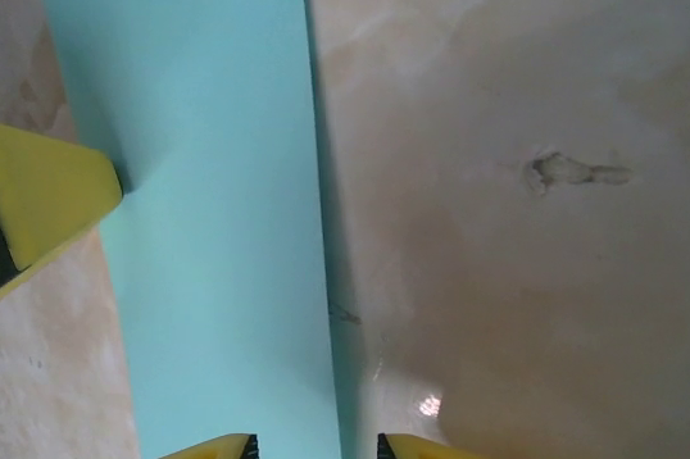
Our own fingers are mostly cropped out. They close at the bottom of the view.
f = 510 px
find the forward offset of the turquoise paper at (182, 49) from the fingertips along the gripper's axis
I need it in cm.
6
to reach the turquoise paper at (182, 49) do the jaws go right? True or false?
False.
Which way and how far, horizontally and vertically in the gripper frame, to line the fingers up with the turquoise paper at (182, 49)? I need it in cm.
3 left; 7 up
